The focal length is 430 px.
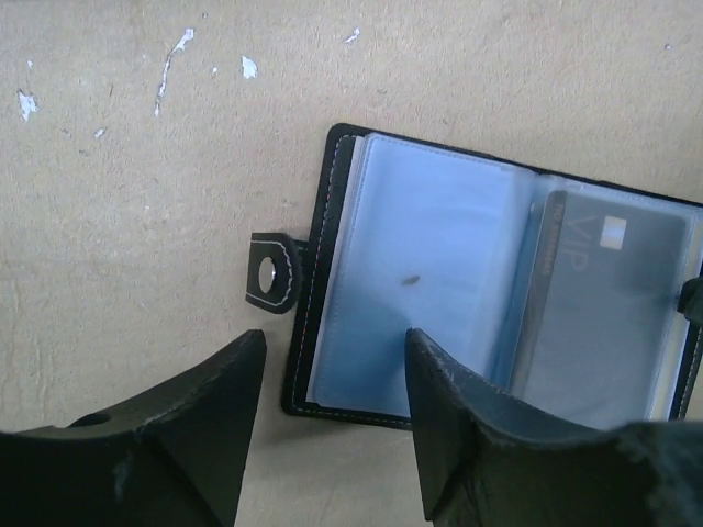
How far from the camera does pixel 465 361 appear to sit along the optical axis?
15.0 cm

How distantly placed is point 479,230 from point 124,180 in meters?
0.120

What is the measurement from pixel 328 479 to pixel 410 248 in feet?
0.307

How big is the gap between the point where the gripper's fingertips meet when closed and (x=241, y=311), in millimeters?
34

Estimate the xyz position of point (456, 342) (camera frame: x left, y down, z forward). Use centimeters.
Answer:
(-3.5, 2.6, 14.9)

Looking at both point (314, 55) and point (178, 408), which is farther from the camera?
point (314, 55)

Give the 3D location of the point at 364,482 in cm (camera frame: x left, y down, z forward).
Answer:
(-0.3, 8.3, 16.4)

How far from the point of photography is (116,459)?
0.053 meters

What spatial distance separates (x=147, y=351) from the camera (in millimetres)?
149

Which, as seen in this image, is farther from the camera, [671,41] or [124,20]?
[671,41]

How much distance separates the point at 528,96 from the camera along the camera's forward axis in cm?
15.3

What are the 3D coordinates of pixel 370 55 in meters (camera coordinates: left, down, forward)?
(-0.005, -0.072, 0.145)

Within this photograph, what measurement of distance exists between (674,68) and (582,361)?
0.115 meters

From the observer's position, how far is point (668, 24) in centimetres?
15.5

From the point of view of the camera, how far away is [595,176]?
15.9 cm

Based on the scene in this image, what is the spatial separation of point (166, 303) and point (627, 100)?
7.21 inches

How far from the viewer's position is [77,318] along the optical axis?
145mm

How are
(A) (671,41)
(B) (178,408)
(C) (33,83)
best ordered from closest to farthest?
(B) (178,408)
(C) (33,83)
(A) (671,41)

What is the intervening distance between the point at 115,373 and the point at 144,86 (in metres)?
0.098

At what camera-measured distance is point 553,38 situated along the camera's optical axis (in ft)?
0.497

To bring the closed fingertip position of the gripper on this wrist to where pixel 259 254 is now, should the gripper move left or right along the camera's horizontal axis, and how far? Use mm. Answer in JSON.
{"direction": "left", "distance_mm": 23}

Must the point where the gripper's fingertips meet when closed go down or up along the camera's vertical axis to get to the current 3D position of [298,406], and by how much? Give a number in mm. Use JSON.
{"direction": "down", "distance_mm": 25}

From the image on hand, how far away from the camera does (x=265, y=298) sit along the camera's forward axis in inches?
5.26

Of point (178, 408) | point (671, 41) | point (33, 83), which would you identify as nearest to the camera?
point (178, 408)

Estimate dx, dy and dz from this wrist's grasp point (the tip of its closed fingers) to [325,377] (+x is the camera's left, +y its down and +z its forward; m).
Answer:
(0.003, 0.013, 0.000)

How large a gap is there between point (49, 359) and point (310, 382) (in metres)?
0.090
